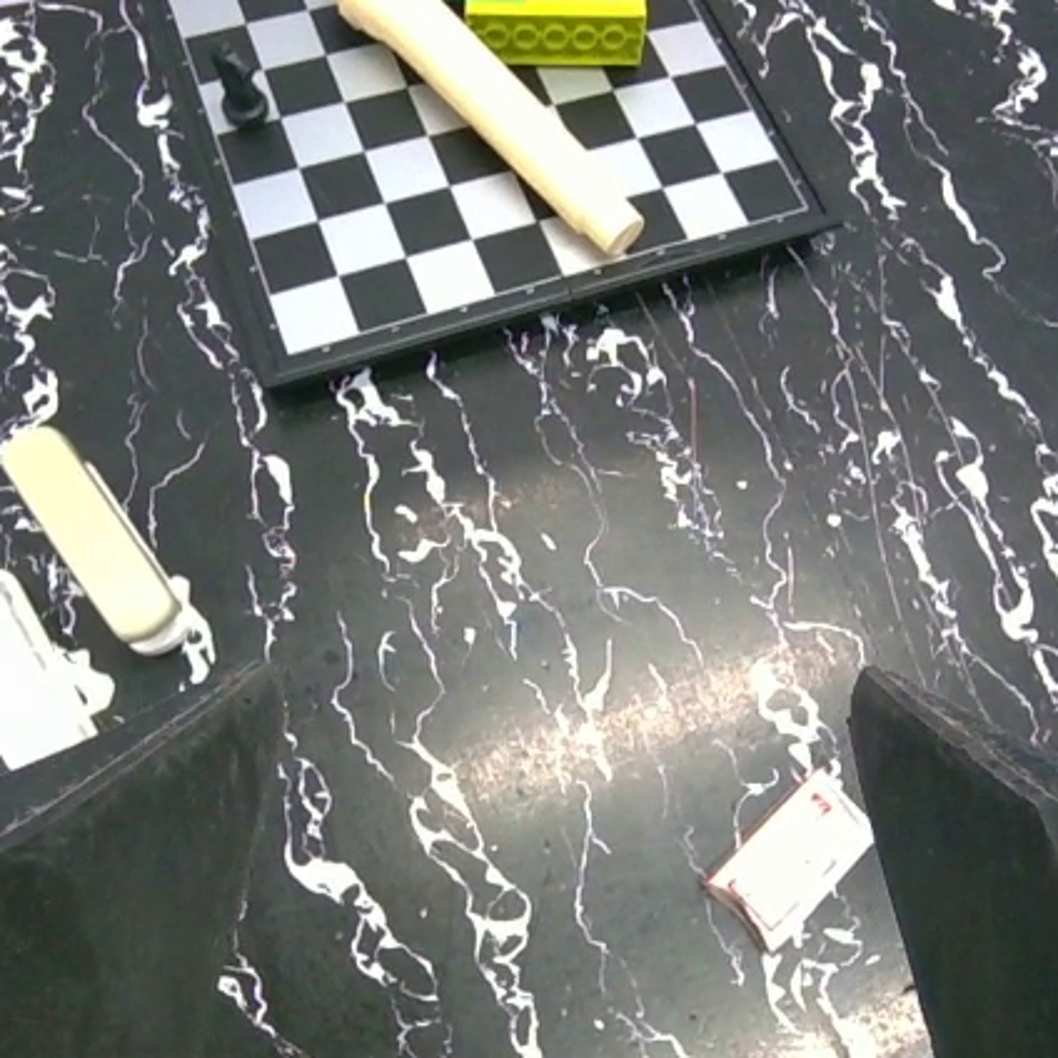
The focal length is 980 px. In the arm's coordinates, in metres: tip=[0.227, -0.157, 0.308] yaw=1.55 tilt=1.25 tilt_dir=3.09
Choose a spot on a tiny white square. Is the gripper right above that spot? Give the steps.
Tiny white square: pixel (360, 238)
Going straight down, the gripper lands at: (503, 861)
Gap right in the picture ≈ -0.085 m
Gap up in the picture ≈ 0.302 m
Picture right, in the arm's axes = (cos(yaw), sin(yaw)) = (cos(1.55), sin(1.55)) = (0.021, 1.000)
Picture up, in the arm's axes = (-sin(yaw), cos(yaw)) = (-1.000, 0.021)
Move = gap right * picture right + gap up * picture up = -0.085 * (0.021, 1.000) + 0.302 * (-1.000, 0.021) = (-0.304, -0.079) m
Target = tip + move = (0.227, -0.157) + (-0.304, -0.079) = (-0.077, -0.236) m
Distance to move = sqrt((-0.304)^2 + (-0.079)^2) = 0.314 m
Lined up (within 0.02 m)? 0.314 >= 0.02, so no
